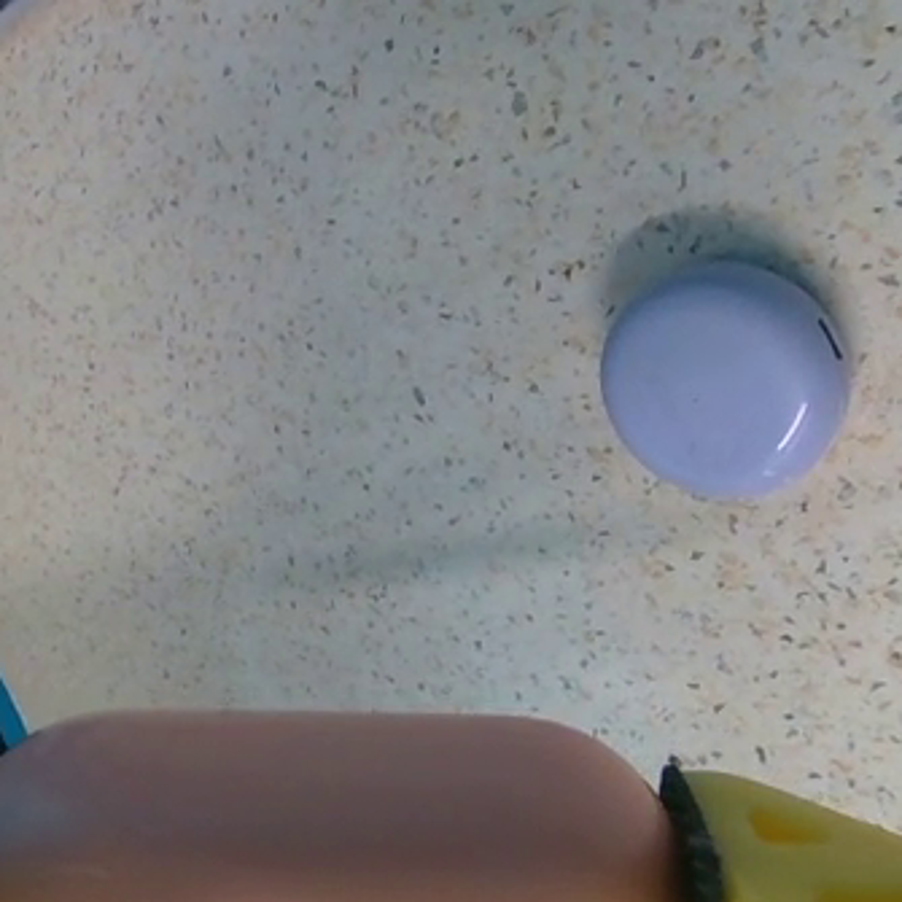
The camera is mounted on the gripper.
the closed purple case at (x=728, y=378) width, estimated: 4.7 centimetres
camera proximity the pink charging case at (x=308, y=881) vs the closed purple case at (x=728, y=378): The pink charging case
